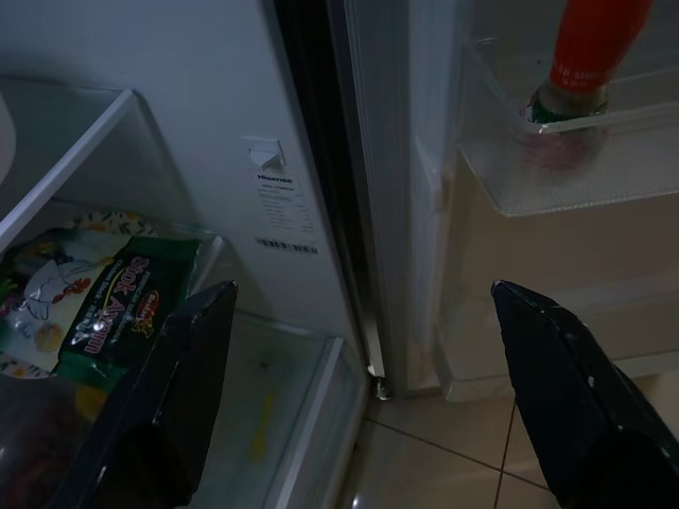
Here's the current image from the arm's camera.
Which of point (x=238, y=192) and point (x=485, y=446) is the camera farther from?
Comparing point (x=238, y=192) with point (x=485, y=446), the object at greater depth is point (x=485, y=446).

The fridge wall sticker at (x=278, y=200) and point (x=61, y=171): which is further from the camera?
Between point (x=61, y=171) and the fridge wall sticker at (x=278, y=200), the one that lies farther from the camera is the fridge wall sticker at (x=278, y=200).

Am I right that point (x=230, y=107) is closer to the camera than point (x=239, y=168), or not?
yes

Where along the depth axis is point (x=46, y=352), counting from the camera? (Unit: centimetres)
From the viewpoint of this photo, point (x=46, y=352) is 40.9 centimetres away.

